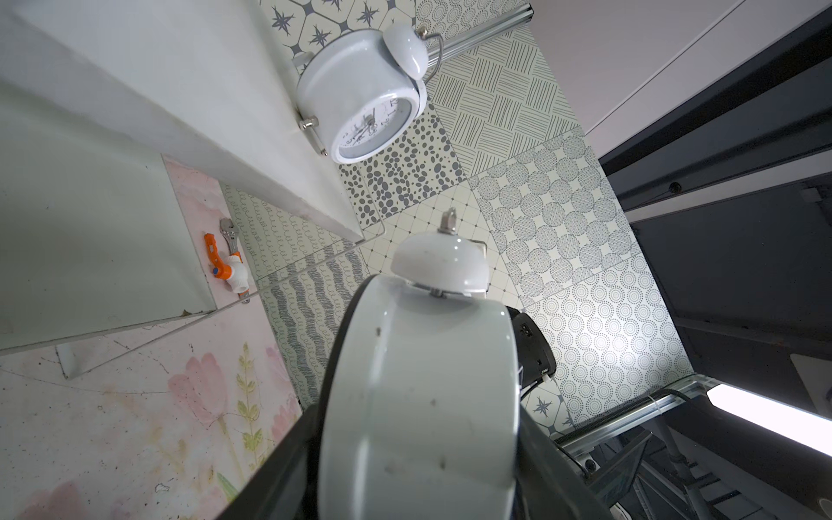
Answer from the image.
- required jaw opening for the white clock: 3.7 in
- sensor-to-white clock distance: 7.5 in
